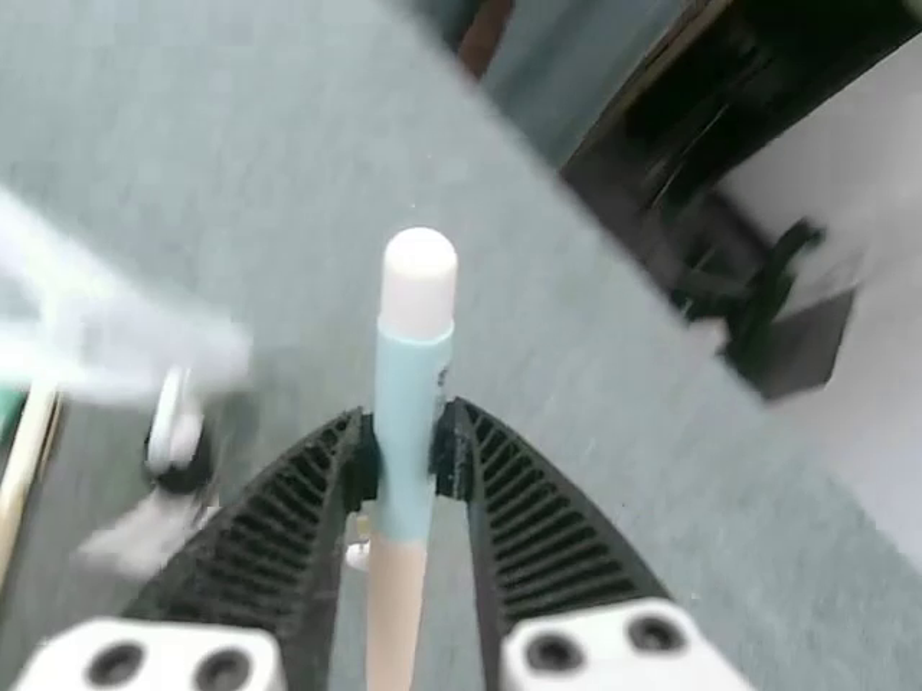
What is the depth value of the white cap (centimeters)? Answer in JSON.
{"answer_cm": 11.3}
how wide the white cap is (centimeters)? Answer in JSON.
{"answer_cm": 1.3}
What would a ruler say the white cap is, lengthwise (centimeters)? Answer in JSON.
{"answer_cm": 2.0}
